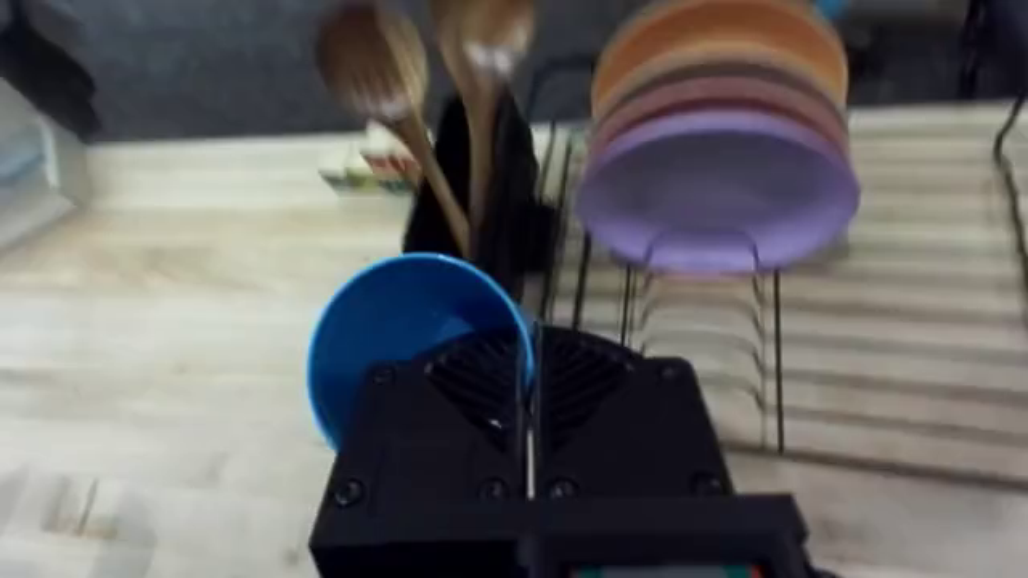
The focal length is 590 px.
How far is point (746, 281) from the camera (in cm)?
46.0
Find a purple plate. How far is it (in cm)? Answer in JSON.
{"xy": [718, 191], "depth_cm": 40.4}
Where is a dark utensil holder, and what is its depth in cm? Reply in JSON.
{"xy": [511, 256], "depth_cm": 42.8}
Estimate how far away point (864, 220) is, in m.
0.46
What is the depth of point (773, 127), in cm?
31.5
